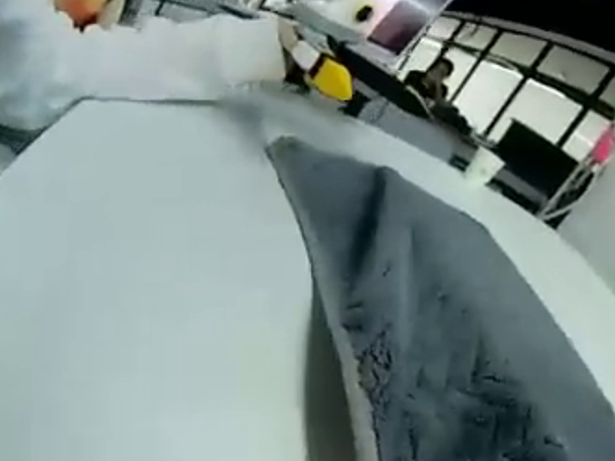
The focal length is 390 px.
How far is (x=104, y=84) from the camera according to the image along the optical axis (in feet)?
1.134

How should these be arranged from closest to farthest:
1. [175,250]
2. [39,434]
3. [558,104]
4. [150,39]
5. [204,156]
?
[39,434]
[175,250]
[204,156]
[150,39]
[558,104]

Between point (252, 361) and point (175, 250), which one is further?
point (175, 250)

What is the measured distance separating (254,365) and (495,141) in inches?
191.63

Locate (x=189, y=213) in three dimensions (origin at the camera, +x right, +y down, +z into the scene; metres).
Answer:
(-0.070, -0.012, 0.230)

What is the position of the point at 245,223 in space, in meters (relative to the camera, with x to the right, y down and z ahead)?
(-0.039, -0.005, 0.246)

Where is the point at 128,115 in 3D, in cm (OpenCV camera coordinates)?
(-16.8, -11.6, 33.6)

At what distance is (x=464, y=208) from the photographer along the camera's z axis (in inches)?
22.51

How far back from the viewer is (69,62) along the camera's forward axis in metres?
0.314

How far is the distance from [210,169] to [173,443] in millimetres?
220

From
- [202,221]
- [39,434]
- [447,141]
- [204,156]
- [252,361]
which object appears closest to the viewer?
[39,434]

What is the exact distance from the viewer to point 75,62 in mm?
318

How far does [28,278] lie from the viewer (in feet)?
0.458

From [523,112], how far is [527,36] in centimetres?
128.2

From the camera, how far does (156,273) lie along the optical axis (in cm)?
17.5

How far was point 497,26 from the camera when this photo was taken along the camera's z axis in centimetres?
472.2

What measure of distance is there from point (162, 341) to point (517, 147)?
14.512 feet

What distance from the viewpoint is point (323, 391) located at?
15.4cm

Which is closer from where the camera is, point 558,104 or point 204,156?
point 204,156

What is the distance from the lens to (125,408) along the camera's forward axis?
0.365 ft

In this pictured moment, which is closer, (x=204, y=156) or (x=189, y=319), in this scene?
(x=189, y=319)

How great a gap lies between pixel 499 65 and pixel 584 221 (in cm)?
316.8

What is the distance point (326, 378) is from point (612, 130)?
3.008m
